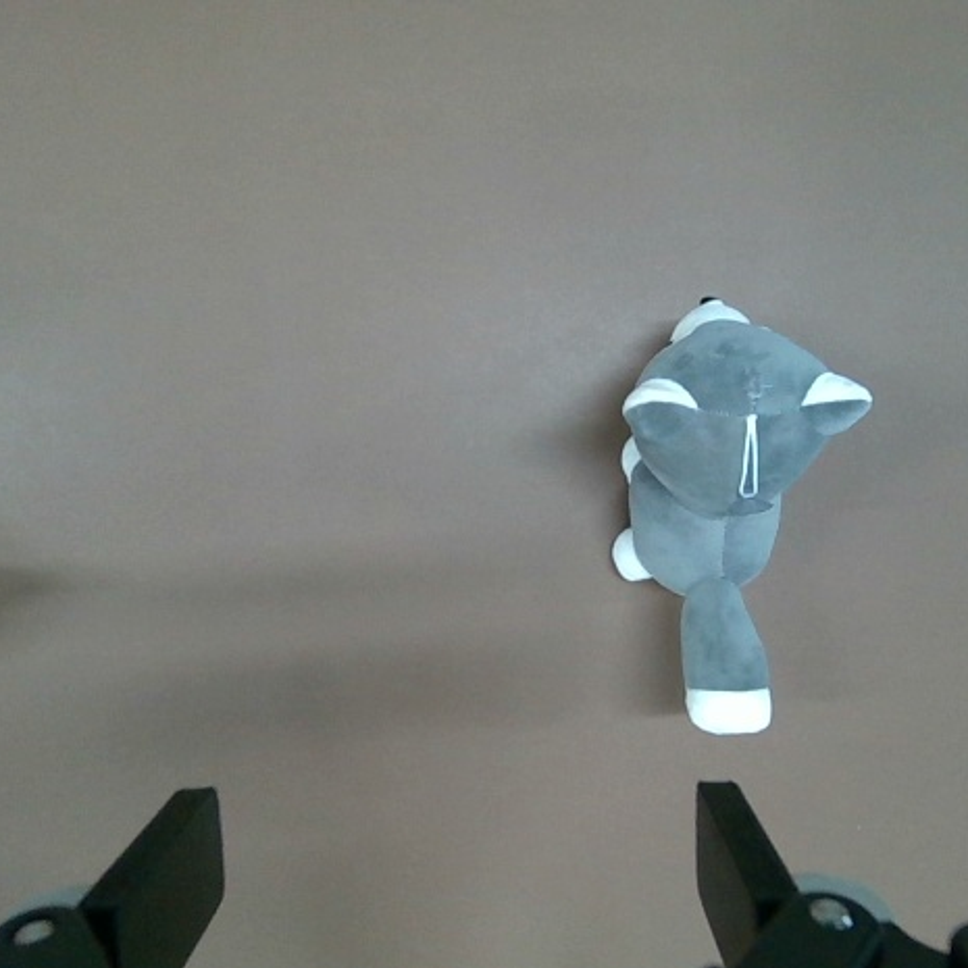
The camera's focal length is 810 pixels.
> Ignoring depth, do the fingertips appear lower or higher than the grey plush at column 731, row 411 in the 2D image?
The fingertips are lower in the 2D image.
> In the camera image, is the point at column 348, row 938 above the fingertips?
No.
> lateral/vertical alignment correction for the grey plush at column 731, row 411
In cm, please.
Move 13.5 centimeters right and 7.7 centimeters up to align with the grey plush at column 731, row 411.
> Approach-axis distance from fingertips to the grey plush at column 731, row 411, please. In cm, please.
Approximately 29.3 centimeters.
